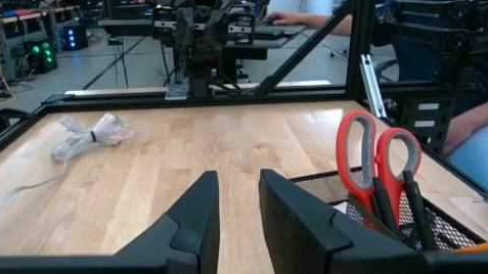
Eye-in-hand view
1. Checking: how far is the organizer seen at 453,236 from my camera right now? I need it in centimetres. Leave out the unit.
35.2
2. Lateral offset direction of the organizer seen at 453,236 relative to the TCP: left or right?
right
